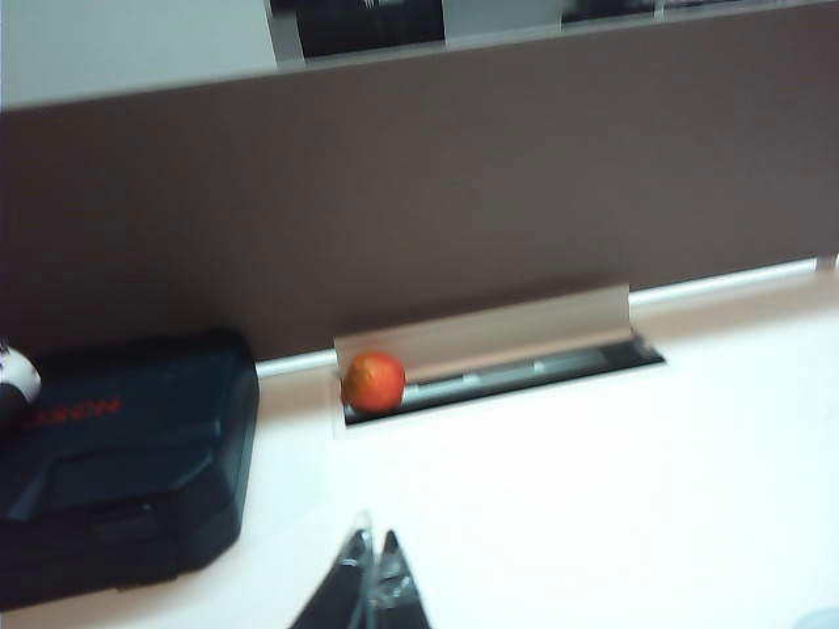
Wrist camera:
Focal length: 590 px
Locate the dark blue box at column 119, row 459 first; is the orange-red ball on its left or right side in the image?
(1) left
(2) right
(2) right
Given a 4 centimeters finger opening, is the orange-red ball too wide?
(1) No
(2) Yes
(2) Yes
